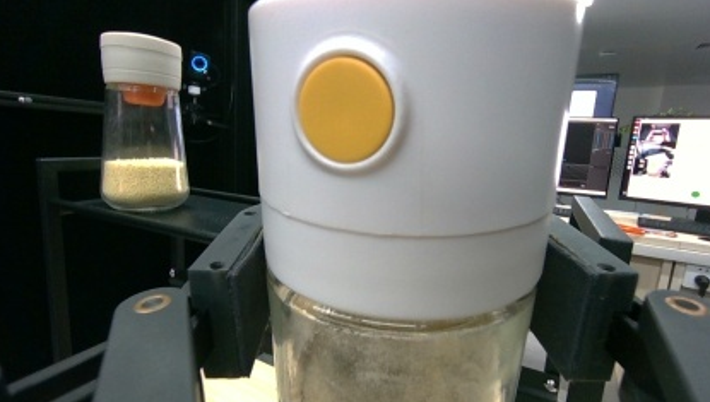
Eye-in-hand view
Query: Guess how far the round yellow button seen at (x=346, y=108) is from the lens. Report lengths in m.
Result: Around 0.052 m.
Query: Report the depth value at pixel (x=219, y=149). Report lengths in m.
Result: Around 1.358 m.
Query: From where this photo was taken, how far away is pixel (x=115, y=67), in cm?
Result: Around 26.1 cm.
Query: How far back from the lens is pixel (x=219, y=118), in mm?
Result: Around 1334 mm.
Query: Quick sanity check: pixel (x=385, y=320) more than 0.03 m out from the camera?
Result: Yes.
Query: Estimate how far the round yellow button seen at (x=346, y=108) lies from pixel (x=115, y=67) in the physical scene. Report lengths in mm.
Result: Around 280 mm.
